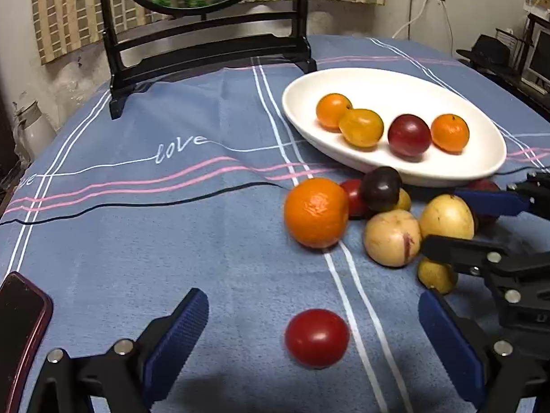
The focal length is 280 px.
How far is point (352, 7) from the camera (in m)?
0.93
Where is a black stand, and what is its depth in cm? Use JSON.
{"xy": [293, 46], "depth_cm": 43.8}
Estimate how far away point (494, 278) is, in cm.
10.7
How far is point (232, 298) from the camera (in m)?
0.15
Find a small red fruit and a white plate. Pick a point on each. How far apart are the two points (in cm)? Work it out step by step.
Small red fruit: pixel (356, 213), depth ≈ 19.6 cm
White plate: pixel (388, 93), depth ≈ 35.4 cm
Gap in the image plane ≈ 18.6 cm
Depth gap = 35.4 - 19.6 = 15.8 cm
Straight-line distance = sqrt(gap in the image plane^2 + depth gap^2) = sqrt(18.6^2 + 15.8^2) = 24.4 cm
